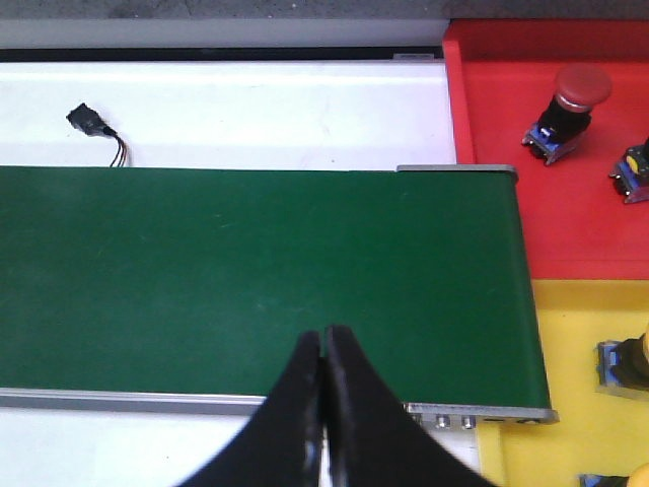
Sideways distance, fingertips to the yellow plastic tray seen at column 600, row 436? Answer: 17 centimetres to the right
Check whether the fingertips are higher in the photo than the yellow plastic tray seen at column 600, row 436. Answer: Yes
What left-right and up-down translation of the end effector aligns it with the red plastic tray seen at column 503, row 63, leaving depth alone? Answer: 16 centimetres to the right, 6 centimetres up
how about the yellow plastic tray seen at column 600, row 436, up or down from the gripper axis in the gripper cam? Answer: Down
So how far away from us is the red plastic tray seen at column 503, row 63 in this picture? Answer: 45 centimetres
